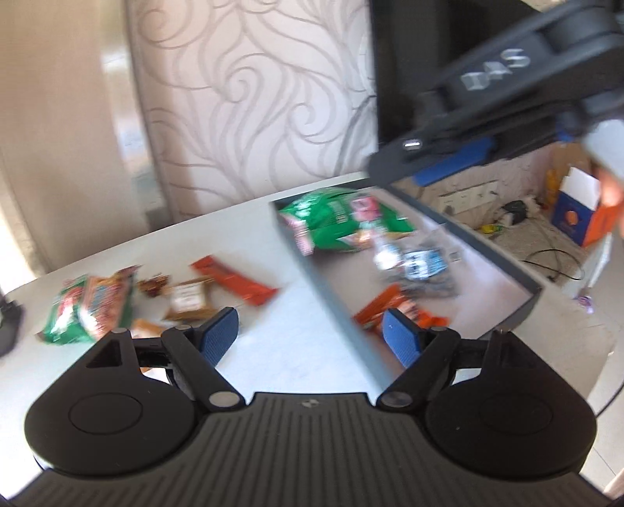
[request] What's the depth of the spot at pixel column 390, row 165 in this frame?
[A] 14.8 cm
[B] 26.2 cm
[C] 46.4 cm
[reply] [A]
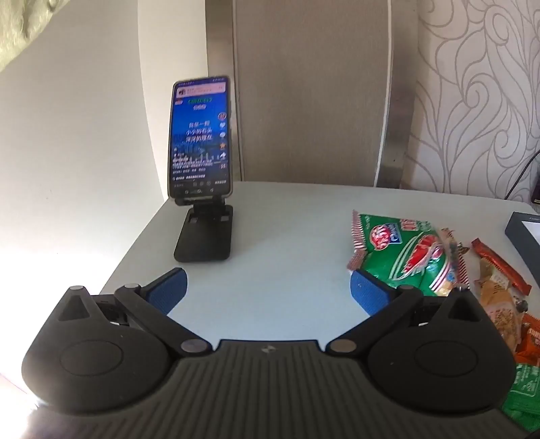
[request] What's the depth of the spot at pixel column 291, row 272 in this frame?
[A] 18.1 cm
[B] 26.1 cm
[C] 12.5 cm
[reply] [B]
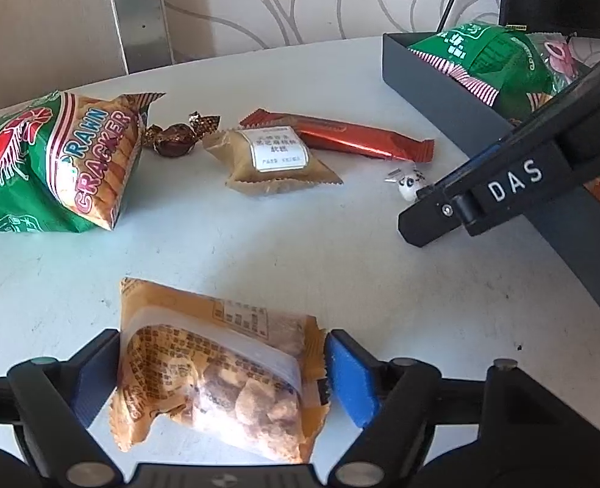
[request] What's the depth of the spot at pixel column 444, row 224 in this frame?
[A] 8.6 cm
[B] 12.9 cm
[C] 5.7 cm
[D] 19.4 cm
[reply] [D]
